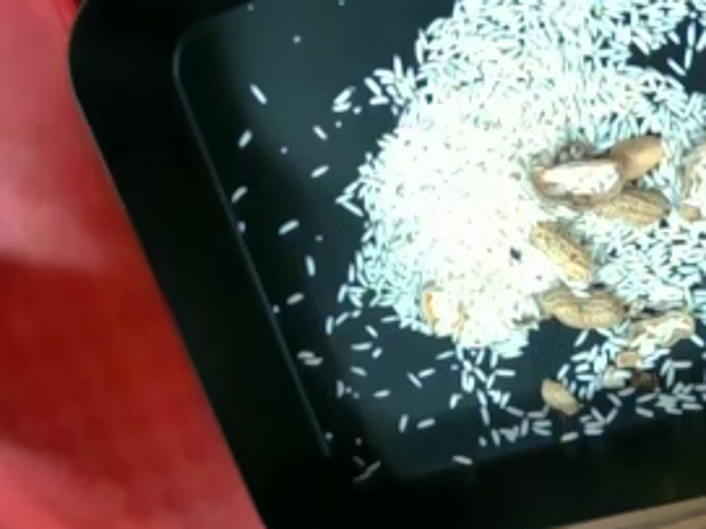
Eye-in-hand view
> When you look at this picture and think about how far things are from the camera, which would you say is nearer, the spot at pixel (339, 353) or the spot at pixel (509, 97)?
The spot at pixel (509, 97)
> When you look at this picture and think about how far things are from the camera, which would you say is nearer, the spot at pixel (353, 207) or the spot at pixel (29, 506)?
The spot at pixel (353, 207)
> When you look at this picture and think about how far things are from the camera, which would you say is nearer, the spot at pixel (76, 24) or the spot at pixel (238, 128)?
The spot at pixel (76, 24)
